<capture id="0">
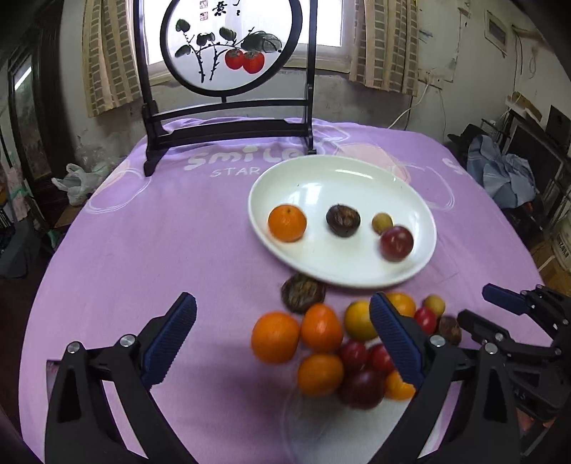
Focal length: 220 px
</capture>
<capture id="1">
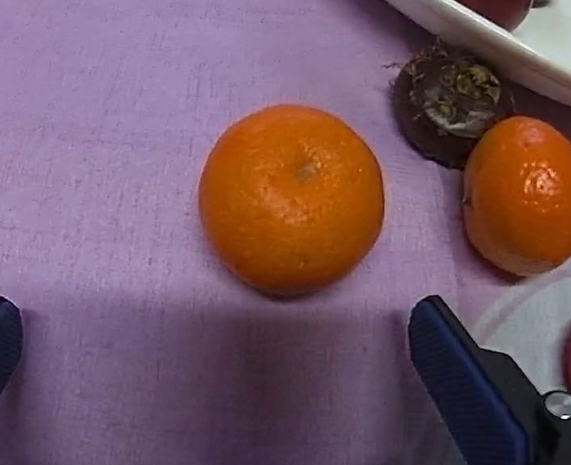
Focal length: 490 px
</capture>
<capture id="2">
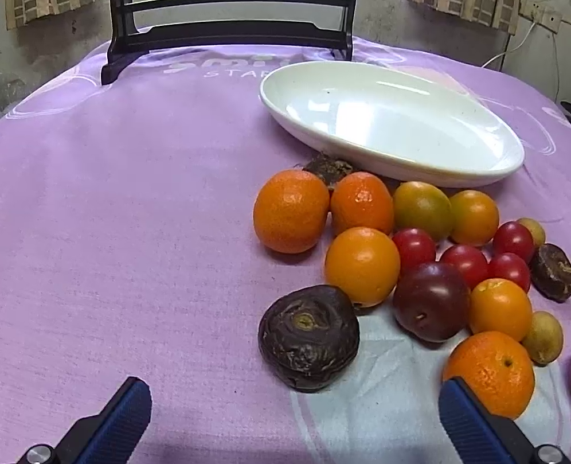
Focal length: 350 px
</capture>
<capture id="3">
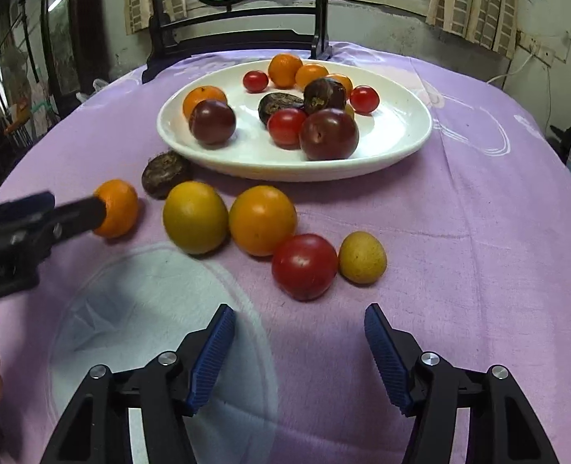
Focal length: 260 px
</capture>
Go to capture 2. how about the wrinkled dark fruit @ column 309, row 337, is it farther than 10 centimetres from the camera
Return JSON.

{"estimate": true}

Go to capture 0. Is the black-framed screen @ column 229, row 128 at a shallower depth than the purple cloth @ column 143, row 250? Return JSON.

{"estimate": false}

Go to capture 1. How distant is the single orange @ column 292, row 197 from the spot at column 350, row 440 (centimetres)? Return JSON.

{"estimate_cm": 6.2}

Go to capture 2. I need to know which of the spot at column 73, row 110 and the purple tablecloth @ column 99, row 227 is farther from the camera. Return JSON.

{"estimate": "spot at column 73, row 110"}

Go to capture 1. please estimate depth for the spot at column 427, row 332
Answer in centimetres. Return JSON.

{"estimate_cm": 11.1}

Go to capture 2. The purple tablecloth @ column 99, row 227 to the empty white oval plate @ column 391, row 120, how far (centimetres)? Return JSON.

{"estimate_cm": 28.4}

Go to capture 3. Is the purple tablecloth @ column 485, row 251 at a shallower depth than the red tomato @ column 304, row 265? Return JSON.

{"estimate": false}

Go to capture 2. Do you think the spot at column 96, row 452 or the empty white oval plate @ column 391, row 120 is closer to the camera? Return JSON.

{"estimate": "spot at column 96, row 452"}

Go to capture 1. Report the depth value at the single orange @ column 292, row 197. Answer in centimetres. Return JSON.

{"estimate_cm": 10.4}

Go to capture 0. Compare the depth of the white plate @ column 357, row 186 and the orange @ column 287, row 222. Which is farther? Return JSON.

{"estimate": "white plate"}

